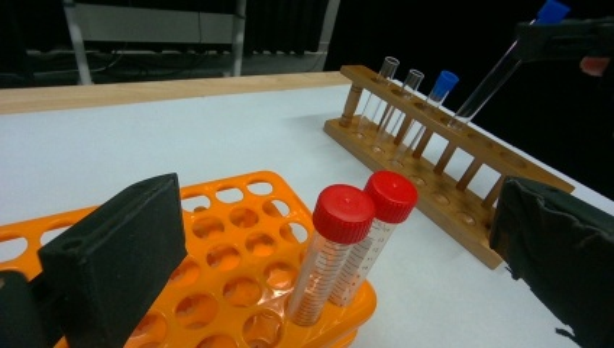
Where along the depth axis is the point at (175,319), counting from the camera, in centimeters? approx. 13.8 centimeters
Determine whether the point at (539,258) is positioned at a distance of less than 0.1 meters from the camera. yep
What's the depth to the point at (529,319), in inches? approx. 9.4 inches
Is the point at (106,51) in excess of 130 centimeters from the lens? yep
